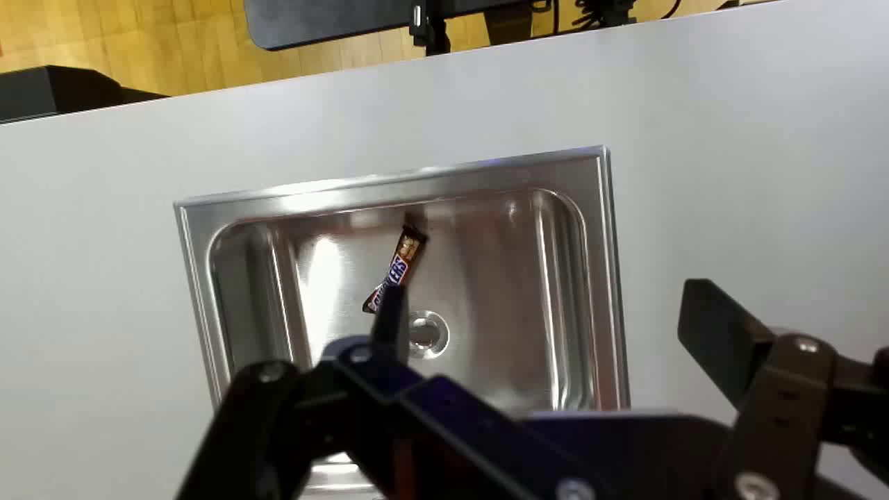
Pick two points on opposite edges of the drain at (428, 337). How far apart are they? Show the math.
Real size ~ 6.6 cm
Opposite edges: (428, 310), (428, 358)
Apparent size = 358 - 310 = 48 px
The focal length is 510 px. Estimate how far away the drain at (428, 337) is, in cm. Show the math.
Distance = focal length * real size / apparent size = 510 * 6.6 / 48 = 70.1 cm
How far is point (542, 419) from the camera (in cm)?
9.8
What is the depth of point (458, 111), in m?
0.571
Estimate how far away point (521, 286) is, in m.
0.654
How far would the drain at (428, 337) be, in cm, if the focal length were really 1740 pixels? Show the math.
Distance = focal length * real size / apparent size = 1740 * 6.6 / 48 = 239.2 cm
